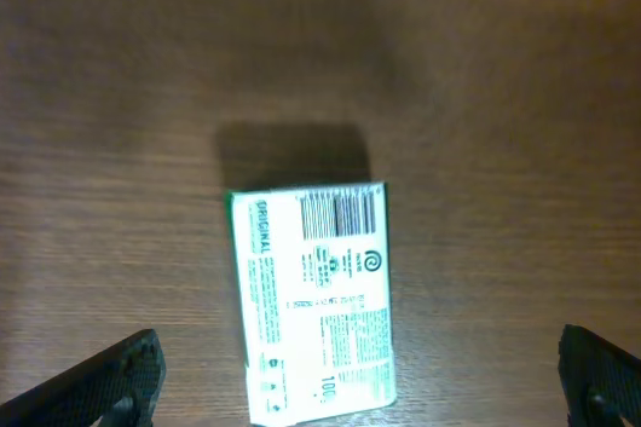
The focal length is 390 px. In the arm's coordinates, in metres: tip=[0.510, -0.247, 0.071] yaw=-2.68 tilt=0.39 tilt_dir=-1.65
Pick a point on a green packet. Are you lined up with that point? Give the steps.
Green packet: pixel (316, 299)
Spot straight below the gripper: (324, 293)
Offset right in the picture ≈ -0.003 m
Offset up in the picture ≈ -0.002 m
Picture right, in the arm's axes = (cos(yaw), sin(yaw)) = (cos(-2.68), sin(-2.68)) = (-0.895, -0.445)
Picture up, in the arm's axes = (-sin(yaw), cos(yaw)) = (0.445, -0.895)
Move = offset right · picture right + offset up · picture up = -0.003 · (-0.895, -0.445) + (-0.002) · (0.445, -0.895) = (0.002, 0.003) m
Target = tip + move = (0.510, -0.247) + (0.002, 0.003) = (0.512, -0.244) m
Distance to move = √(0.002² + 0.003²) = 0.004 m
Lined up (within 0.02 m)? 0.004 < 0.02, so yes
